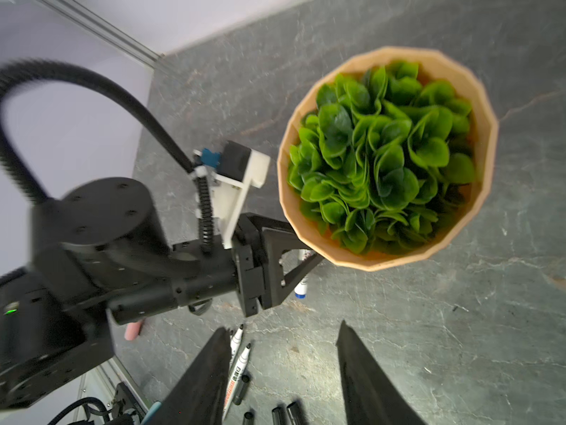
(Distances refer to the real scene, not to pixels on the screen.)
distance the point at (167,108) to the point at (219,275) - 51.2 centimetres
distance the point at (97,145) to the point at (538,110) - 79.6 centimetres
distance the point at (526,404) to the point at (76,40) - 91.8 centimetres
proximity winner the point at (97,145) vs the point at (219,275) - the point at (219,275)
